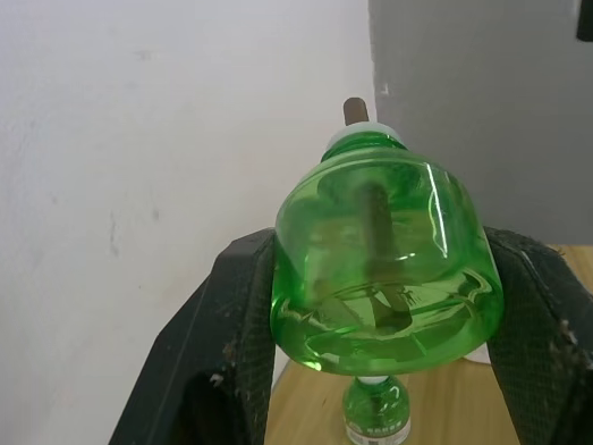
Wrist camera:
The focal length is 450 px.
Q: Determine the physical width of the bottle at (386,266). Reply in plain English.
A: Something like 1.5 inches.
Q: From where this photo was taken, how far away is the bottle at (386,266)? Reply in plain English.
A: Close to 2.9 inches.
